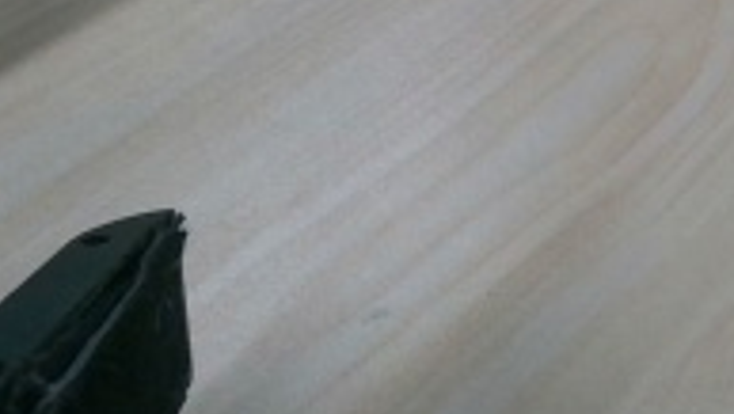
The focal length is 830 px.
Question: What distance is the point at (656, 313) from the camera at (cm)?
Answer: Its depth is about 13.9 cm.

Question: Does the point at (522, 279) lie beyond 30 cm of the camera? Answer yes or no.
Answer: no

Question: the camera and the point at (271, 77) less than 30 cm apart? Answer yes or no.
Answer: yes

Question: What's the camera's distance to the point at (732, 153) (cm)?
Answer: Somewhere near 15.7 cm.

Question: In three-dimensional space, how far apart are the point at (522, 279) and the point at (656, 313) (cm)?
Answer: 2.4 cm

Question: Does the gap between the lens and the point at (389, 43) exceed 10 cm? Answer yes or no.
Answer: yes

Question: How far is the point at (62, 1) from where the picture was taken (cm)?
Answer: About 15.2 cm.

Question: Length of the straight line joining the point at (389, 43) and the point at (271, 77) (cm)?
Answer: Looks like 2.4 cm.

